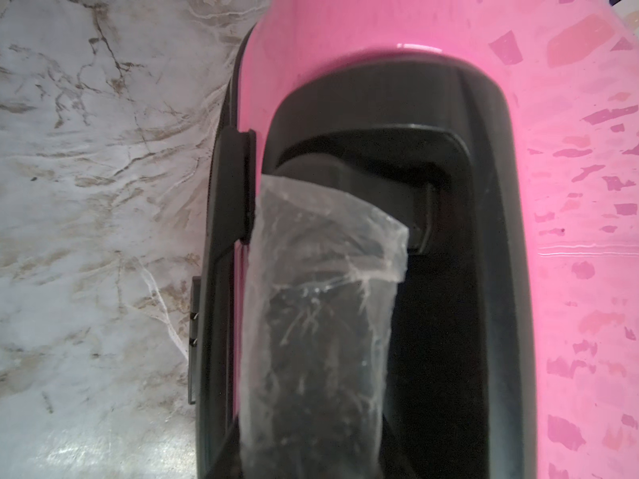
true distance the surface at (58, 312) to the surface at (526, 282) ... 30.2 cm
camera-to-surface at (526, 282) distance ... 7.9 cm
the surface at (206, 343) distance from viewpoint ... 11.9 cm
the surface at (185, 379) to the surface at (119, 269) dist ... 11.2 cm
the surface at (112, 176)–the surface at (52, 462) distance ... 21.9 cm
